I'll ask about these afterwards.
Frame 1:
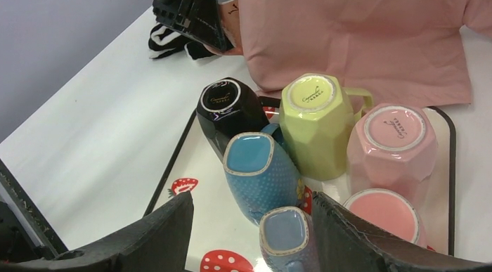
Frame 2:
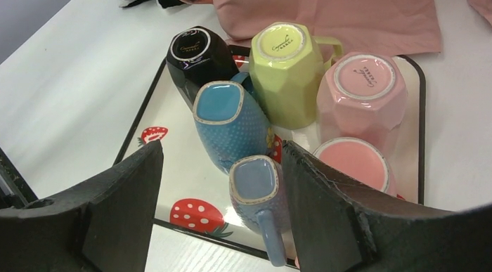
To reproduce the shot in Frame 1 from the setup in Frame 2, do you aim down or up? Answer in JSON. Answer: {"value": "up"}
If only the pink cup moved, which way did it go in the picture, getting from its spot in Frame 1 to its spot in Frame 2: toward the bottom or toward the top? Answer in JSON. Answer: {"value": "toward the top"}
